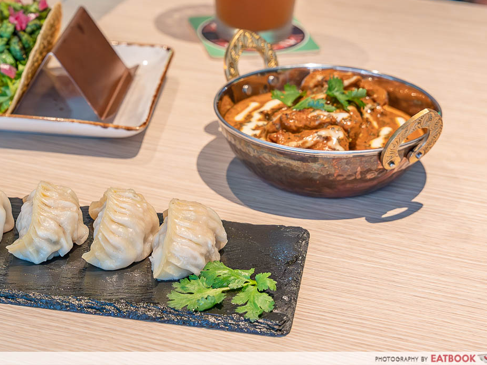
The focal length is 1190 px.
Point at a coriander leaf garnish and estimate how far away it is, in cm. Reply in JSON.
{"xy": [222, 283], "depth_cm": 71.8}
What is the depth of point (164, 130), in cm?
90.9
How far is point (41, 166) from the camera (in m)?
0.862
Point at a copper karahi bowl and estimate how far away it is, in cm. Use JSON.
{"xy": [320, 161], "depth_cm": 76.4}
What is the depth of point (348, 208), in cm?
80.5
